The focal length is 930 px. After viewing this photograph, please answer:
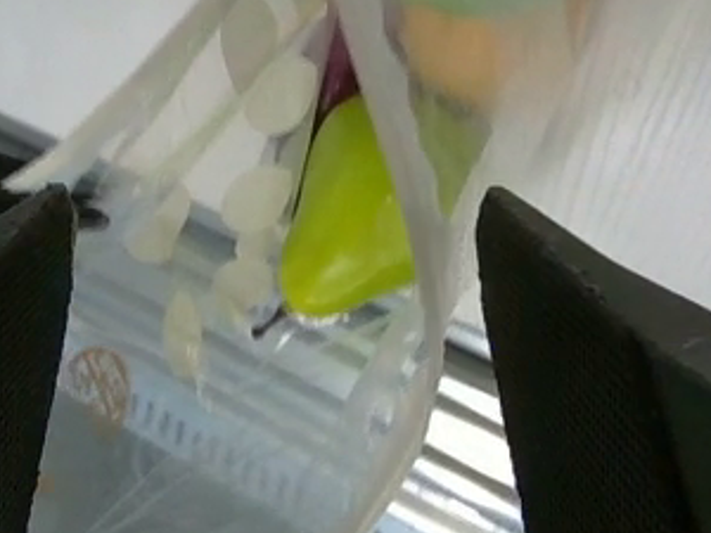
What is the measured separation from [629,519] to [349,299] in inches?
9.31

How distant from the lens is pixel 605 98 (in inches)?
14.51

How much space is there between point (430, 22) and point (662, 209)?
132 mm

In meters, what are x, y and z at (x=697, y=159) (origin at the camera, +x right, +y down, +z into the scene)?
(0.130, -0.041, 0.363)

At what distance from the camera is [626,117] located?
1.207 ft

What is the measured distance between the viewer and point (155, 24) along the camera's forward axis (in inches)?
17.36

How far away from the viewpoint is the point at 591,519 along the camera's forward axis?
0.358 feet

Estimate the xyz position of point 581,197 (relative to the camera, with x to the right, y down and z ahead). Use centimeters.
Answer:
(9.2, -2.9, 38.8)

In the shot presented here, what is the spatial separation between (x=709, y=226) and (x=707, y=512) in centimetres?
31.3

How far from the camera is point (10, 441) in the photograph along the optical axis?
120 mm

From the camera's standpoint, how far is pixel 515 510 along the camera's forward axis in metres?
0.46

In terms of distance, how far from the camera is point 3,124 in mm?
509

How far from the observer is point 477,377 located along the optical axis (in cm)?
44.2

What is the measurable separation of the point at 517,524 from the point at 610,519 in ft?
1.22

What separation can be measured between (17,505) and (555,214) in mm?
304

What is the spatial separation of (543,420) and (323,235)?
7.89 inches

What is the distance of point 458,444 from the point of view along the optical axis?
45.9cm

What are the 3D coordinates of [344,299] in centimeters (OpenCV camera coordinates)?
(-0.4, 1.1, 33.1)
